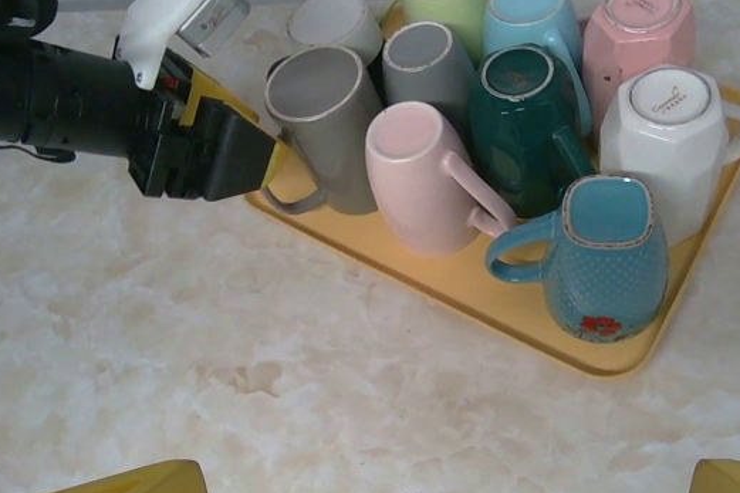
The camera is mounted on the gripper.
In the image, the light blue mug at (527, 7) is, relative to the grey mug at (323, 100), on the right.
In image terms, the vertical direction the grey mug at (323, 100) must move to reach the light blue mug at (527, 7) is up.
